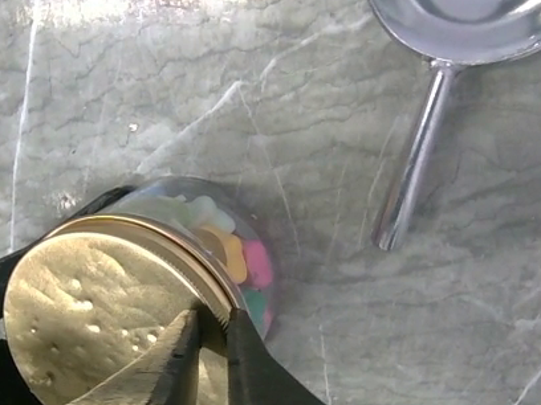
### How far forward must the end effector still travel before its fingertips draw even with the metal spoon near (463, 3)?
0.064 meters

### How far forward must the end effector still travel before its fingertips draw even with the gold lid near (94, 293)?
0.011 meters

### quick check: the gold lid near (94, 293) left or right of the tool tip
left

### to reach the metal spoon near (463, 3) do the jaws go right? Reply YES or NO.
YES

